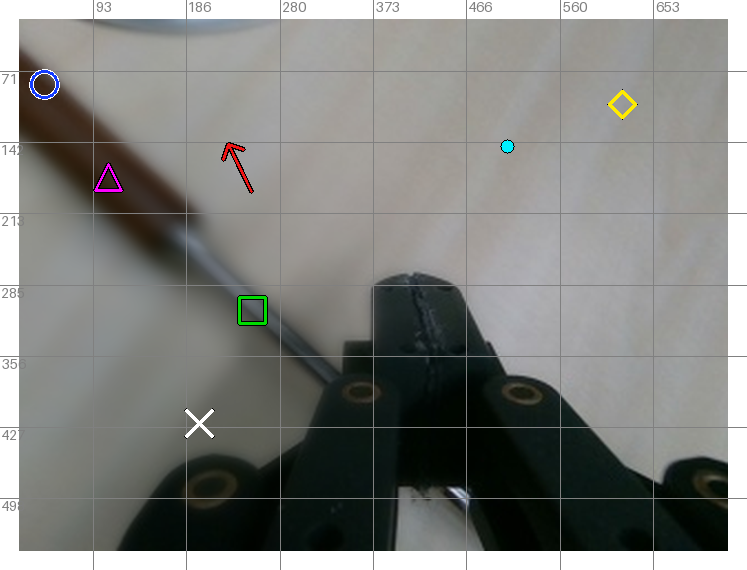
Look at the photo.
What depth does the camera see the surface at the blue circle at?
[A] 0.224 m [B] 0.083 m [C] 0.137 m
C
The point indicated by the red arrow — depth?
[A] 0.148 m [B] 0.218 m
A
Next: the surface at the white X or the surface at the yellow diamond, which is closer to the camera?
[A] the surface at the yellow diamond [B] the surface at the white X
B
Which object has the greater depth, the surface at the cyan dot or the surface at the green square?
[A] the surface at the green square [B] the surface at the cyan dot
B
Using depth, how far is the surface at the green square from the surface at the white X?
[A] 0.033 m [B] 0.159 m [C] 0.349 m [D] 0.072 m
A
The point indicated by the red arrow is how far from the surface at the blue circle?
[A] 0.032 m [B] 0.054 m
B
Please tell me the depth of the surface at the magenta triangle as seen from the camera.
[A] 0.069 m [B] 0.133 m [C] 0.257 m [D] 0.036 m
B
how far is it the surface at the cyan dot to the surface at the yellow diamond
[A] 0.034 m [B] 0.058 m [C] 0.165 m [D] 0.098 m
B
